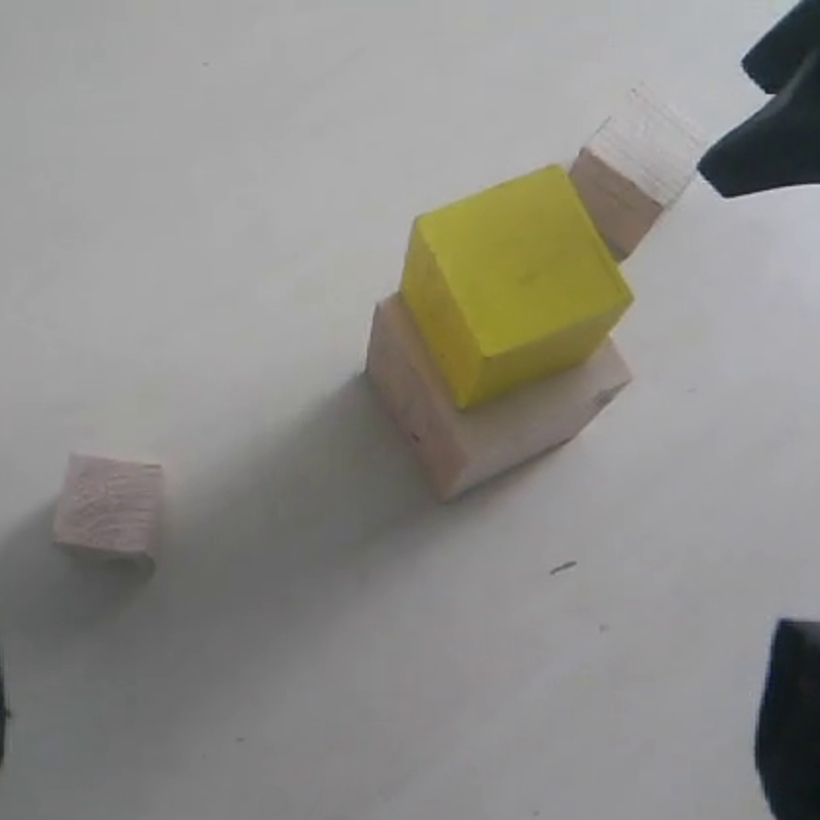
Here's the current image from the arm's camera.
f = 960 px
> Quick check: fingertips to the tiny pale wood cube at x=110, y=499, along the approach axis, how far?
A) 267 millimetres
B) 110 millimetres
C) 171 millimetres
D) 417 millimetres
A
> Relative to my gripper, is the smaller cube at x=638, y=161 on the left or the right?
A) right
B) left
A
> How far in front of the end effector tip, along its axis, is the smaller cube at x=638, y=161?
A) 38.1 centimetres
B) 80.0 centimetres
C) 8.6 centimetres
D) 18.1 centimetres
A
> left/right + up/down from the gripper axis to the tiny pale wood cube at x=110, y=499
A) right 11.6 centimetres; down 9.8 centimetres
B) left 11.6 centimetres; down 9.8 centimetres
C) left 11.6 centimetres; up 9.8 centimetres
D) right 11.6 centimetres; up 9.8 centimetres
B
